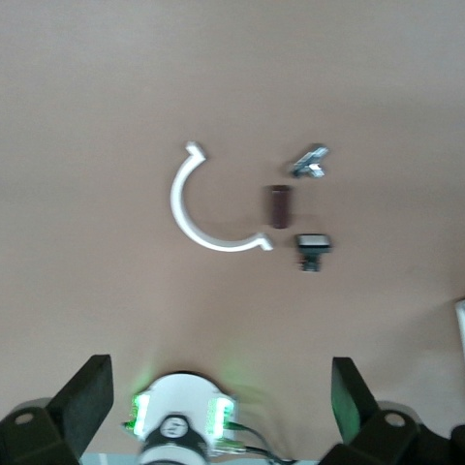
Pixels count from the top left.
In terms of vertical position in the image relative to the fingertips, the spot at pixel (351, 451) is further down.
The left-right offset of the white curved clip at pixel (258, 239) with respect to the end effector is 3.0 centimeters right.
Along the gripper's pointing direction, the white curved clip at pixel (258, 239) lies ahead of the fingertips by 42.6 centimeters.
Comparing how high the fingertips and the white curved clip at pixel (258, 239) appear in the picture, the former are lower.
